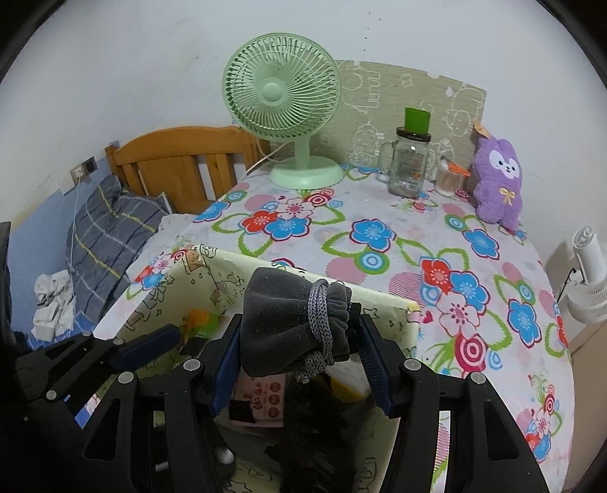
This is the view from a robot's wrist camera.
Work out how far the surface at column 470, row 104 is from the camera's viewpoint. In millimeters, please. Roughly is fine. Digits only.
348

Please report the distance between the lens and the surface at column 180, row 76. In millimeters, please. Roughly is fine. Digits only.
514

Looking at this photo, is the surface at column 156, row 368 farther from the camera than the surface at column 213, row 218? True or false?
False.

